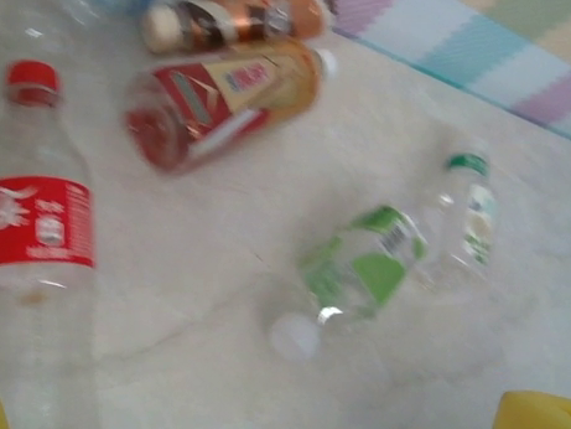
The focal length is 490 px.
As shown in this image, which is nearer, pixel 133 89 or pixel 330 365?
pixel 133 89

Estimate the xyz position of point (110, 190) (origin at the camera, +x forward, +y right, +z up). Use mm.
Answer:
(321, -118, 16)

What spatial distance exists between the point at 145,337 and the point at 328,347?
14.6 cm

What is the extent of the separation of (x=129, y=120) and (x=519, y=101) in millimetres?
533

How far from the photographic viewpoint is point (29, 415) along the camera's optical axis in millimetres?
251

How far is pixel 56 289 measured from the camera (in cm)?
28.1

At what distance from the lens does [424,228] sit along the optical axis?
17.79 inches

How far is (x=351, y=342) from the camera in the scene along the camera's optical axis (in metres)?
0.390

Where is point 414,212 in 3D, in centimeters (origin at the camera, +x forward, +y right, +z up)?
(48.0, 12.3, 0.1)

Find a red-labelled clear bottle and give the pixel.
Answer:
(34, 284)

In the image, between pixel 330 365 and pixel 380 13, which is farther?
pixel 380 13

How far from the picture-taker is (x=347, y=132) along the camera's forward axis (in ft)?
1.543

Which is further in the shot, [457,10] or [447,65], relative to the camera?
[447,65]

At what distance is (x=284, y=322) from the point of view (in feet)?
1.061

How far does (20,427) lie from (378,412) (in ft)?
0.849

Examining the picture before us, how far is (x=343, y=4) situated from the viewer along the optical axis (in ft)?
1.643

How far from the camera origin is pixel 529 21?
0.538 meters

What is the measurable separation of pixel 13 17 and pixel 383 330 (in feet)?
1.192
